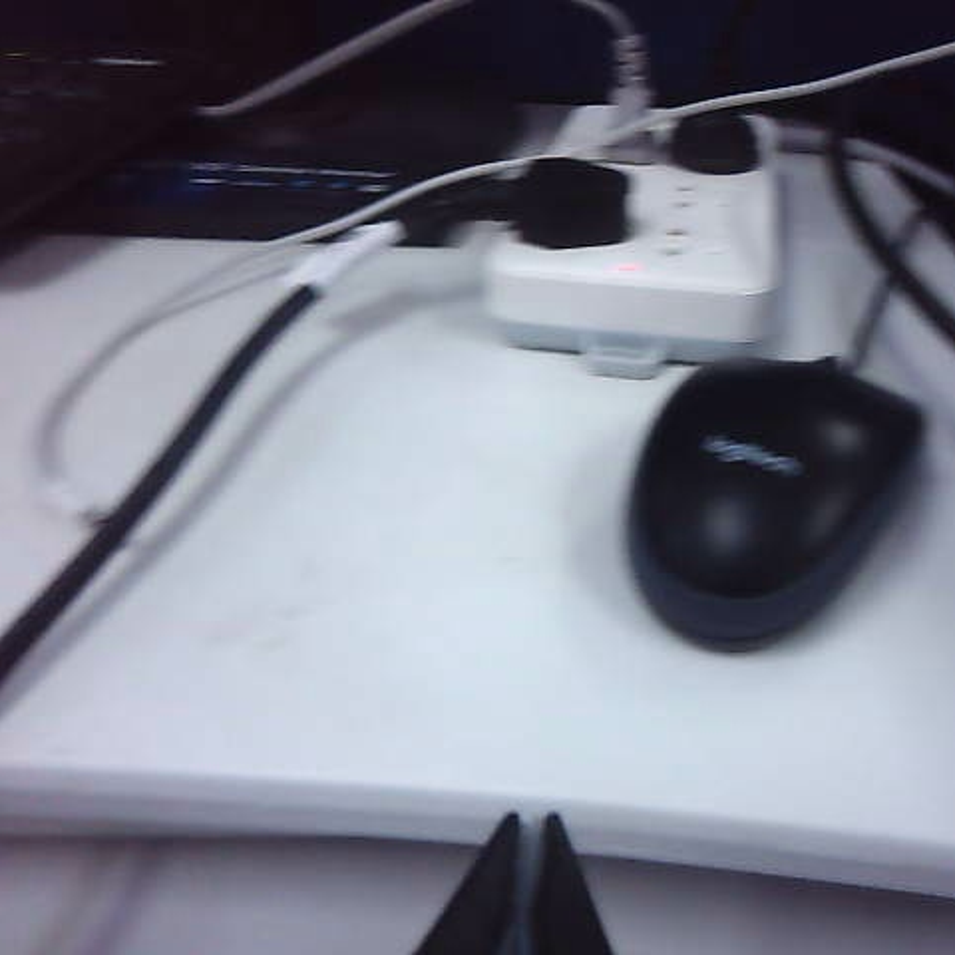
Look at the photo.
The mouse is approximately 6cm in width.
